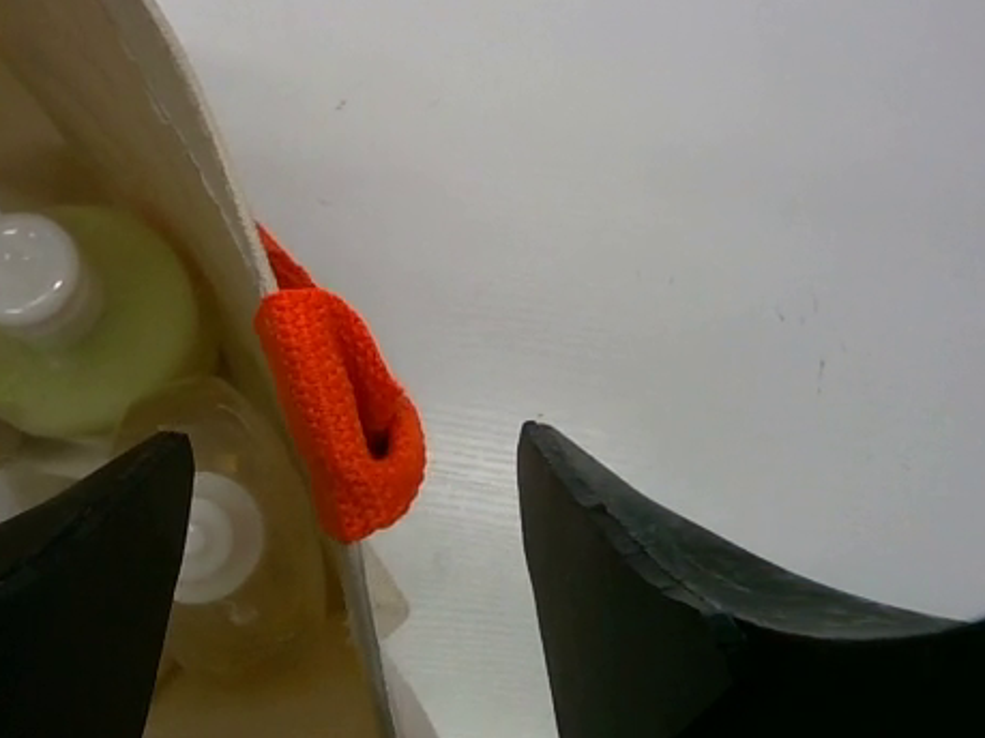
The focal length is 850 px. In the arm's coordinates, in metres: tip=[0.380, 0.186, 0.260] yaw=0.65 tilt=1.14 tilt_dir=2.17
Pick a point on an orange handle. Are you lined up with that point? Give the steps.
Orange handle: pixel (353, 421)
Going straight down, the gripper lands at: (354, 450)
Error right in the image ≈ -0.002 m
Error up in the image ≈ 0.000 m
Image right, in the arm's axes = (cos(yaw), sin(yaw)) = (cos(0.65), sin(0.65)) = (0.796, 0.605)
Image up, in the arm's axes = (-sin(yaw), cos(yaw)) = (-0.605, 0.796)
Move = error right * image right + error up * image up = -0.002 * (0.796, 0.605) + 0.000 * (-0.605, 0.796) = (-0.002, -0.001) m
New position = tip + move = (0.380, 0.186) + (-0.002, -0.001) = (0.378, 0.185) m
Length of the move = sqrt((-0.002)^2 + (-0.001)^2) = 0.002 m
Lined up (within 0.02 m)? 0.002 < 0.02, so yes
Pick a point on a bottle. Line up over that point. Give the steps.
Bottle: pixel (76, 318)
Going straight down, the gripper lands at: (354, 450)
Error right in the image ≈ -0.071 m
Error up in the image ≈ 0.045 m
Image right, in the arm's axes = (cos(yaw), sin(yaw)) = (cos(0.65), sin(0.65)) = (0.796, 0.605)
Image up, in the arm's axes = (-sin(yaw), cos(yaw)) = (-0.605, 0.796)
Move = error right * image right + error up * image up = -0.071 * (0.796, 0.605) + 0.045 * (-0.605, 0.796) = (-0.084, -0.007) m
New position = tip + move = (0.380, 0.186) + (-0.084, -0.007) = (0.296, 0.179) m
Length of the move = sqrt((-0.084)^2 + (-0.007)^2) = 0.084 m
Lined up already (within 0.02 m)? 0.084 >= 0.02, so no
